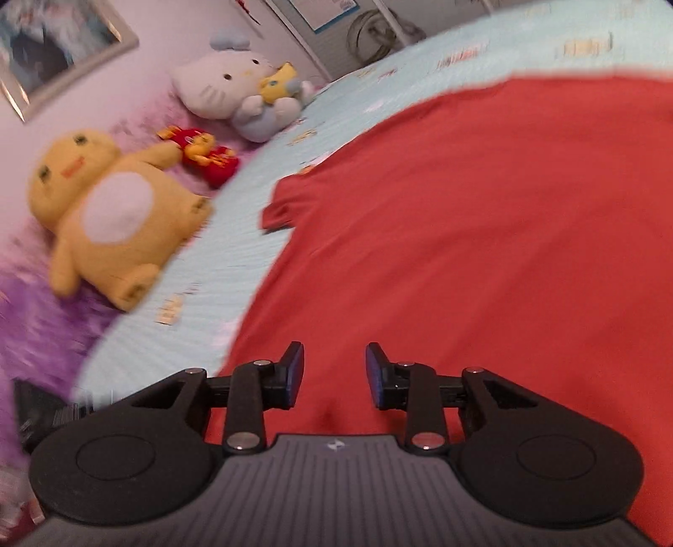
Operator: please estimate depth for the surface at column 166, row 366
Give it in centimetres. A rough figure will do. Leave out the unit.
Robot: 39
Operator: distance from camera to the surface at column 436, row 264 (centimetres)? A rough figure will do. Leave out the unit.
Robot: 22
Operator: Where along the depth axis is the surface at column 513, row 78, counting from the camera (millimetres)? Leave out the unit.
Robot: 334
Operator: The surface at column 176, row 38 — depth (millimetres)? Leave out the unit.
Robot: 1199
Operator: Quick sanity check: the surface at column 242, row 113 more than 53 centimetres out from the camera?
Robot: yep
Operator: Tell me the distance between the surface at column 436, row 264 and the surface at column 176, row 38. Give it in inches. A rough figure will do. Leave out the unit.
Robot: 75
